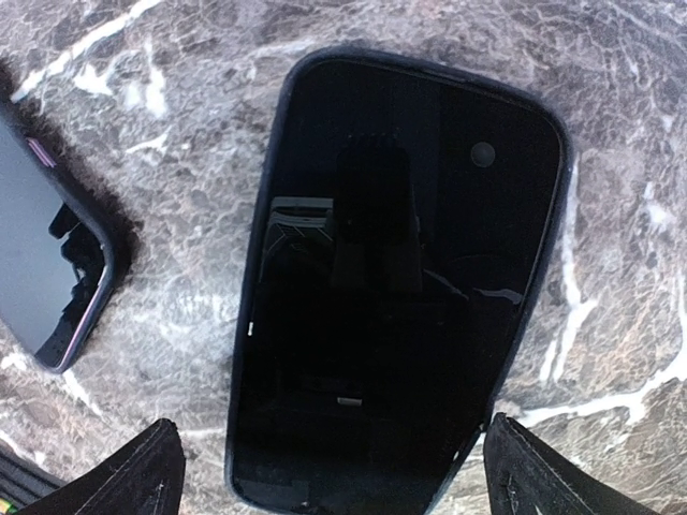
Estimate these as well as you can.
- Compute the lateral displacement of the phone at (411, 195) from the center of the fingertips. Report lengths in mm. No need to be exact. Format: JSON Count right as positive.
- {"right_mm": 20}
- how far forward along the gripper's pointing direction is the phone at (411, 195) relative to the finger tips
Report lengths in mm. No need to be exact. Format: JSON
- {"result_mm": 28}
